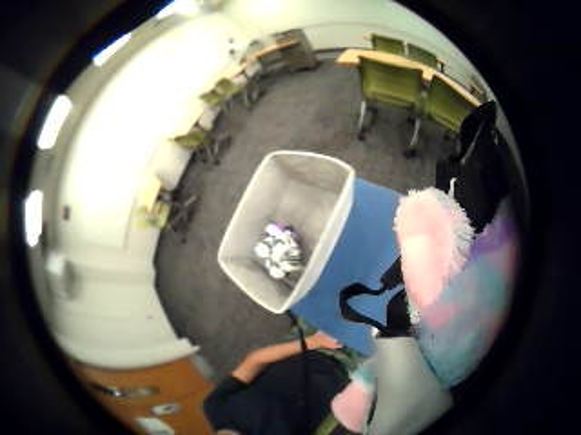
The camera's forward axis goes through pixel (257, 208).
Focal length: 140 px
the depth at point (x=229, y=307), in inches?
50.4 in.
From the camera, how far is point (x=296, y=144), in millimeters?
1377 mm.
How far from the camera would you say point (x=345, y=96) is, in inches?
48.4 in.
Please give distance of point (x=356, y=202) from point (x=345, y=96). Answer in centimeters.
174.8 cm.
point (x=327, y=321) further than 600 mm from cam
Nope.
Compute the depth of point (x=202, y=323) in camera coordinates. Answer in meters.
1.415 m.
